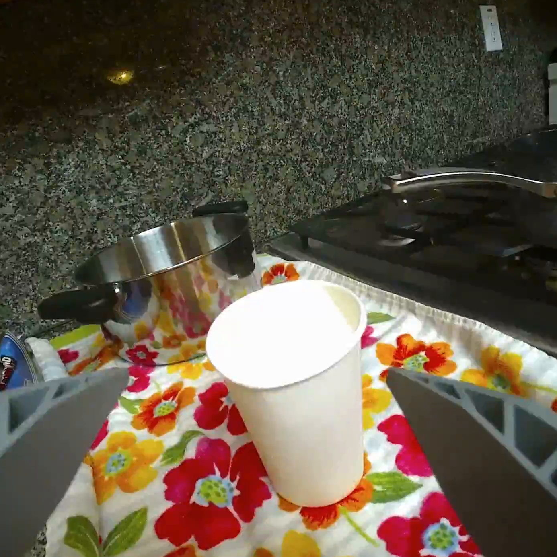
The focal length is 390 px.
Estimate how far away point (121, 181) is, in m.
0.574
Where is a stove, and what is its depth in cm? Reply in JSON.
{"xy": [447, 248], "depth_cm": 43.8}
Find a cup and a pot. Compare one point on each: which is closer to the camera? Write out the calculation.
Cup: at (283, 345), depth: about 23.1 cm
Pot: at (158, 287), depth: about 33.5 cm
Comparison: 23.1 < 33.5
Closer to the camera: cup
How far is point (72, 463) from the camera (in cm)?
8.7
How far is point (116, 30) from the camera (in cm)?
52.2
